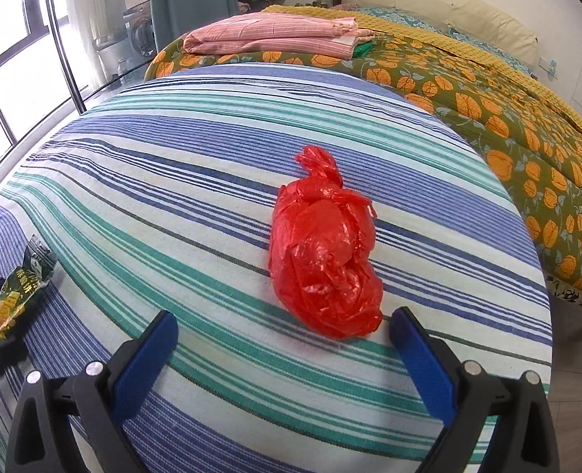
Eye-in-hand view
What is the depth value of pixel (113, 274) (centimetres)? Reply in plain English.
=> I'd estimate 12.2 cm.
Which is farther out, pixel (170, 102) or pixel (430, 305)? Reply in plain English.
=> Pixel (170, 102) is the farther one.
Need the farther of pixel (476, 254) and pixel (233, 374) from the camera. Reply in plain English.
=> Pixel (476, 254) is more distant.
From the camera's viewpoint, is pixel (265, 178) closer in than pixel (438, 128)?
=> yep
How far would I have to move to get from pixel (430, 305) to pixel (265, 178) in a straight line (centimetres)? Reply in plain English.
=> They're about 12.8 cm apart.
